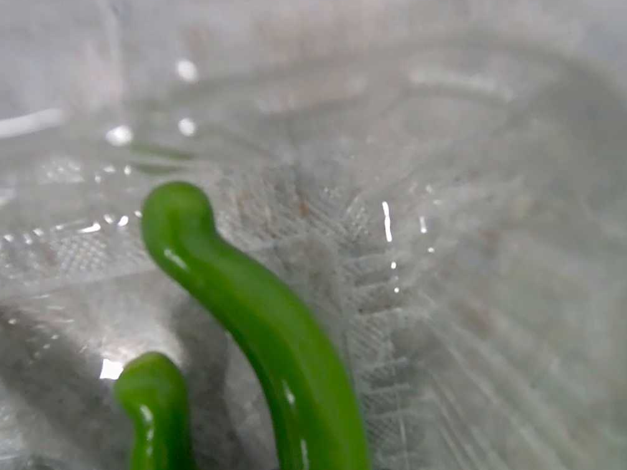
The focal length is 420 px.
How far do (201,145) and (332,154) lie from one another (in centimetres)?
2.5

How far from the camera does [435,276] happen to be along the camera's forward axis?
0.291 ft

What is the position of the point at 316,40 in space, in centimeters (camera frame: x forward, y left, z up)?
(8.0, -0.1, 3.4)

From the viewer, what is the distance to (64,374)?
3.75 inches

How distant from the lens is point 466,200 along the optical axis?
8.5 centimetres

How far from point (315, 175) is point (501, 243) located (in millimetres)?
42

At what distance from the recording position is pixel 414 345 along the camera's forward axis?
0.302 ft

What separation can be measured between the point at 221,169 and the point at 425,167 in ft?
0.134

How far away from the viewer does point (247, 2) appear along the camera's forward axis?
7.9cm

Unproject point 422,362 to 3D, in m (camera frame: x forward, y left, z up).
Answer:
(0.093, -0.025, -0.027)

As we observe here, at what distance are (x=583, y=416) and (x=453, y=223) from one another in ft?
0.186

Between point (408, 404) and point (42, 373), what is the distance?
0.267 feet

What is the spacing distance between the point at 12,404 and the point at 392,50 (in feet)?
0.352

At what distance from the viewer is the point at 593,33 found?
7.8cm

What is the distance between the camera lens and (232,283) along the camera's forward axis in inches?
3.00

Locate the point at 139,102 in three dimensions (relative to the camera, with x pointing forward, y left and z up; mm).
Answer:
(83, 33, 23)

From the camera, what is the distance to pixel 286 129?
0.084m

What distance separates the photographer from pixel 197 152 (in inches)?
3.34
